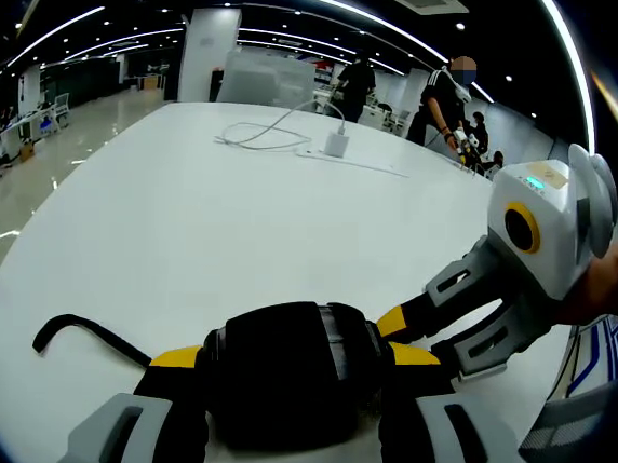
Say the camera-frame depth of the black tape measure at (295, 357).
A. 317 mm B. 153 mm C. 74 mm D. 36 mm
C.
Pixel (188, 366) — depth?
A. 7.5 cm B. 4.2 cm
A.
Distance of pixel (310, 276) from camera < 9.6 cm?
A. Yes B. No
B.
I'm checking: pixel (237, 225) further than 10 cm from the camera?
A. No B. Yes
B.
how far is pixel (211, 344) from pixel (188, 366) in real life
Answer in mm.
15 mm
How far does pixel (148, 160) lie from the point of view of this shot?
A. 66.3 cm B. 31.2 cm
B.
